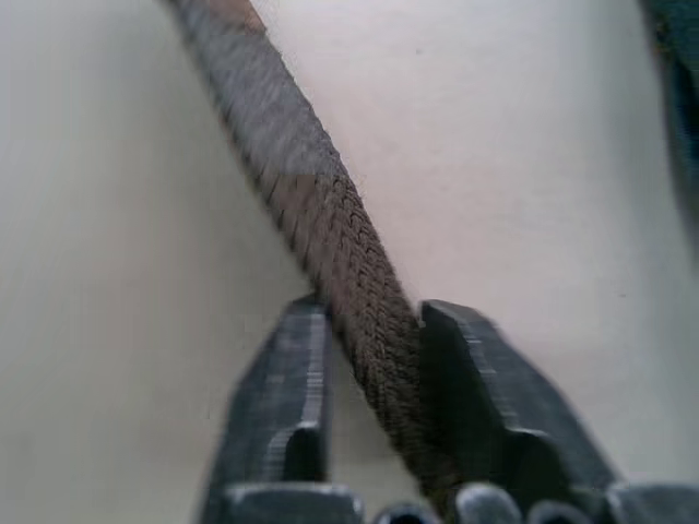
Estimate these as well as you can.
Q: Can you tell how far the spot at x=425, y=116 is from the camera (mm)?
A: The distance between the lens and the spot at x=425, y=116 is 118 millimeters.
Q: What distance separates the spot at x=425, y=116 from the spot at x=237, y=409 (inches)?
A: The direct distance between the spot at x=425, y=116 and the spot at x=237, y=409 works out to 3.6 inches.
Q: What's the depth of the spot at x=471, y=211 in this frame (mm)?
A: The spot at x=471, y=211 sits 114 millimeters from the camera.
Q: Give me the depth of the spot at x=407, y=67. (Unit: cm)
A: Looking through the camera, the spot at x=407, y=67 is about 12.0 centimeters away.
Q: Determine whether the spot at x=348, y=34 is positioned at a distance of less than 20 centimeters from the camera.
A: Yes
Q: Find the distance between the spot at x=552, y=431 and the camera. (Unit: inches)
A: Measured from the camera, the spot at x=552, y=431 is 2.4 inches away.
